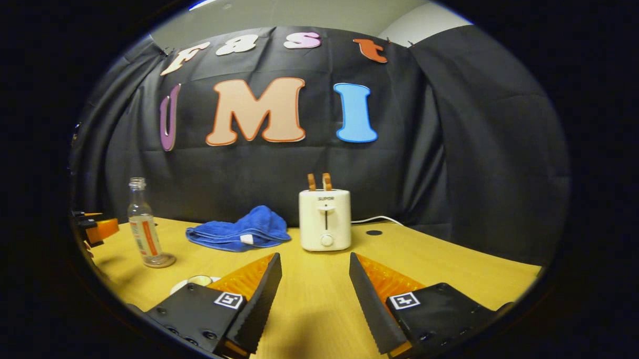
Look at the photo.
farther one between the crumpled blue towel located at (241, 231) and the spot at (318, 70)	The spot at (318, 70).
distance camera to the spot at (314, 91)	62.9 cm.
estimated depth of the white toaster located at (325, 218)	38.8 cm.
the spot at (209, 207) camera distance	59.3 cm.
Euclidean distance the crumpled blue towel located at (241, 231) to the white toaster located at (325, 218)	25.3 cm.
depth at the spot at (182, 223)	53.4 cm.
